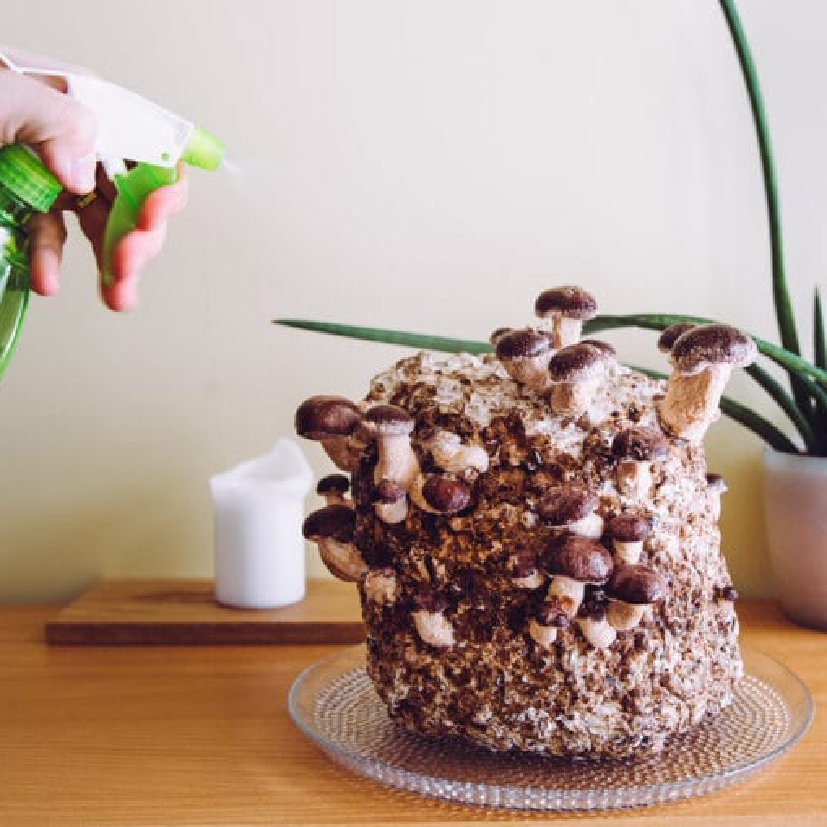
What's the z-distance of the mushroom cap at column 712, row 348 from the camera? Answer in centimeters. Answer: 67.2 cm
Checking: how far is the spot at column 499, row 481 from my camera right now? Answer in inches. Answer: 27.2 in
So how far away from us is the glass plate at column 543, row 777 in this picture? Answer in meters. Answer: 0.685 m
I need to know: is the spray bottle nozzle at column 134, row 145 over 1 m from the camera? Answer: no
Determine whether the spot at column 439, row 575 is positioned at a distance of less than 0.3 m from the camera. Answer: no
